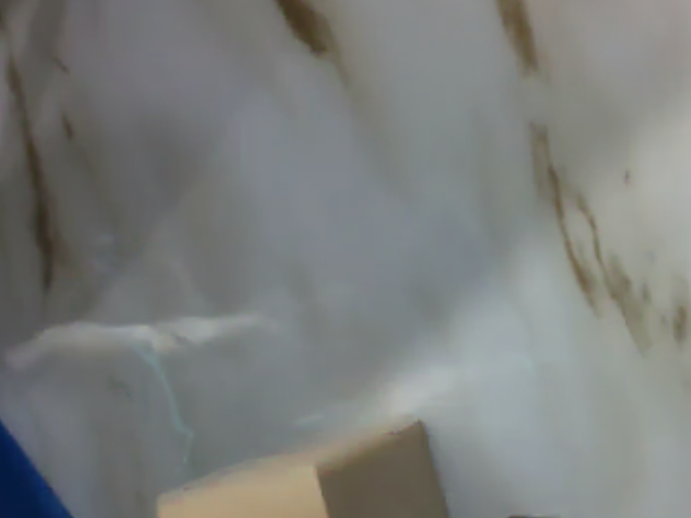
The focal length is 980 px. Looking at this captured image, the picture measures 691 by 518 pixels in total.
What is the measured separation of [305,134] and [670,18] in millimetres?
124

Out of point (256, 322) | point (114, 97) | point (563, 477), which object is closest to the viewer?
point (563, 477)

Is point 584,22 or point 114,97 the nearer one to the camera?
point 584,22

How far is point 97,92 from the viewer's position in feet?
1.250

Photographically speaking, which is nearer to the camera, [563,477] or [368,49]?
[563,477]

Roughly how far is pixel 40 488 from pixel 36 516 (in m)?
0.012

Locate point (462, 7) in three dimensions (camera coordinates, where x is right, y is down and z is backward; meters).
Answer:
(0.035, -0.075, -0.294)

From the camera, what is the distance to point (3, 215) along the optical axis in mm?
415

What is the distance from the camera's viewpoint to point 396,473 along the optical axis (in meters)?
0.292

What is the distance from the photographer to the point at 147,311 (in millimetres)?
374

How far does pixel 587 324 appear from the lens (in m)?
0.278

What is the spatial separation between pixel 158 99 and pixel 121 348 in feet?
0.314

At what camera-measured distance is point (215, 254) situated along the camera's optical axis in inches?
13.94

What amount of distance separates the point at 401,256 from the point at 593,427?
79 millimetres

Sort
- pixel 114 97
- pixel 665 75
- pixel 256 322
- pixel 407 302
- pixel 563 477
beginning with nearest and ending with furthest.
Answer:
pixel 665 75 → pixel 563 477 → pixel 407 302 → pixel 256 322 → pixel 114 97

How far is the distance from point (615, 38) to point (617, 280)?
0.067m

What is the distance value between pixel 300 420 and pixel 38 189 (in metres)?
0.150

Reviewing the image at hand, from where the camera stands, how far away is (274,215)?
0.339 metres

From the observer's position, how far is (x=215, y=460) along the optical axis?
1.183 ft

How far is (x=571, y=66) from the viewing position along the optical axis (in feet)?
0.905

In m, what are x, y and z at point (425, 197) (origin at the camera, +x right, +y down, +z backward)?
(0.025, -0.019, -0.305)

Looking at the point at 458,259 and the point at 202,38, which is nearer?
the point at 458,259

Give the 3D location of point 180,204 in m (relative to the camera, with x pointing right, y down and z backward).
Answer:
(-0.060, -0.020, -0.362)
